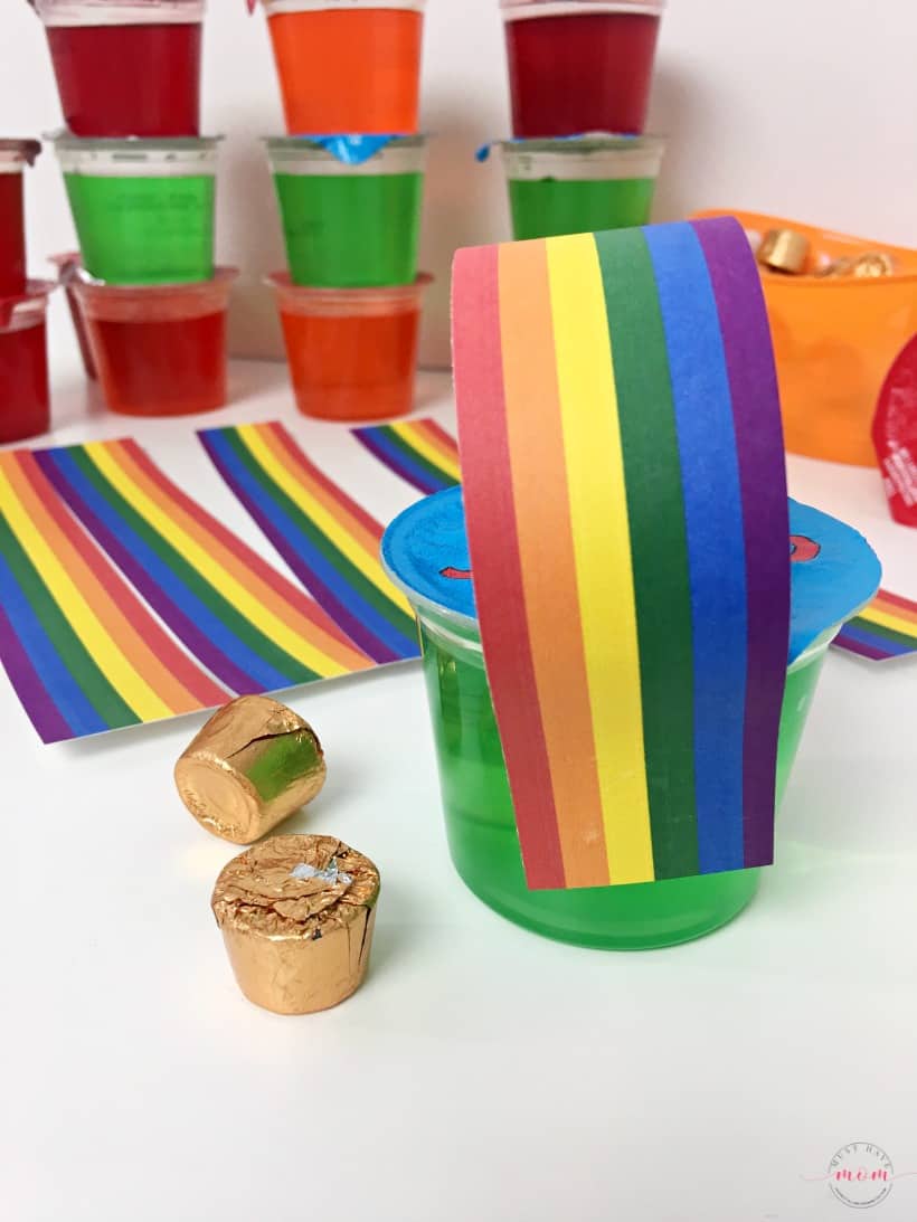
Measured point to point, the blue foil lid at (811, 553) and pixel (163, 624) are 17 centimetres apart.
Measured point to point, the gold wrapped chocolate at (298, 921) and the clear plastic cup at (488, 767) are 4 centimetres apart.
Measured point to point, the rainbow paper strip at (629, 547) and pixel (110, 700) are 15 centimetres apart.
